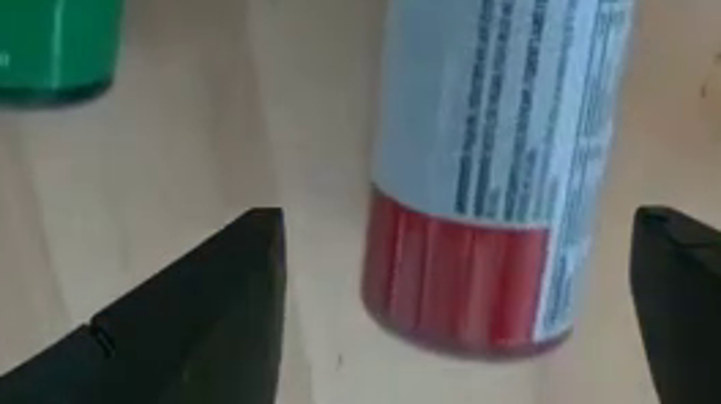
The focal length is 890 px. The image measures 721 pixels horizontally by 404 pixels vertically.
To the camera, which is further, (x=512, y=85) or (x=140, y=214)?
(x=140, y=214)

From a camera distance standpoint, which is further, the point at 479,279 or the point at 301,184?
the point at 301,184

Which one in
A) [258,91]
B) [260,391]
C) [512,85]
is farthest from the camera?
[258,91]

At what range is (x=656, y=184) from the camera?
154mm

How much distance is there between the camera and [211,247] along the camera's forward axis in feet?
0.308

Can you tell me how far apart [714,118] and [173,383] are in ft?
0.371

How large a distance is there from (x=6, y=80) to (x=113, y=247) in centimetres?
5.1

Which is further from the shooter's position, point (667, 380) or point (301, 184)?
point (301, 184)

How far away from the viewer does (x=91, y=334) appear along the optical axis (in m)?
0.075

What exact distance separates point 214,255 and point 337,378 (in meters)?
0.088

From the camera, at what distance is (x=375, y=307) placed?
0.447ft

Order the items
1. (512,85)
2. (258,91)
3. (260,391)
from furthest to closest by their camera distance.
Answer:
1. (258,91)
2. (512,85)
3. (260,391)

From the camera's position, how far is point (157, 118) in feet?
0.516

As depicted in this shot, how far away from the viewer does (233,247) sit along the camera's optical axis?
0.094m

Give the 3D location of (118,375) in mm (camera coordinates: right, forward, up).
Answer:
(-18, 68, -13)

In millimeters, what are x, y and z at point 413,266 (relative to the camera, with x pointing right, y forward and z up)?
(8, 129, -9)

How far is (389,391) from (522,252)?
0.059 m

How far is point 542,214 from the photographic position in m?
0.123

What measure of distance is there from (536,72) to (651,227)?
0.026 metres

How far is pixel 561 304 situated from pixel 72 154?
0.293 feet

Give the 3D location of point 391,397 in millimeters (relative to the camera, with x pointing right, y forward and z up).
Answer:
(6, 174, -37)

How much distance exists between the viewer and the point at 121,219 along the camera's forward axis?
0.165 m

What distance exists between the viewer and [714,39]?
0.144m
